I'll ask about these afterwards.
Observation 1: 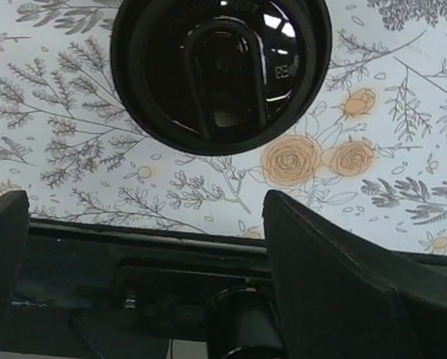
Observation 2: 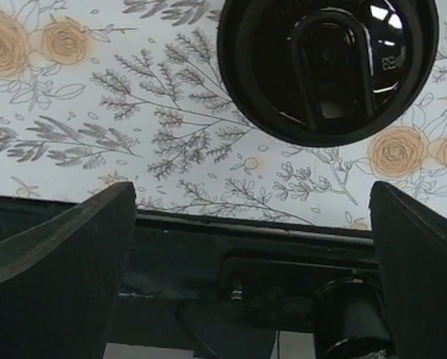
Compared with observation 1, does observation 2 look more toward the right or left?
left
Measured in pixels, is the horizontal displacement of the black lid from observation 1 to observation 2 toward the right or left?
right
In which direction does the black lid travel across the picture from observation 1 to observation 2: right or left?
right
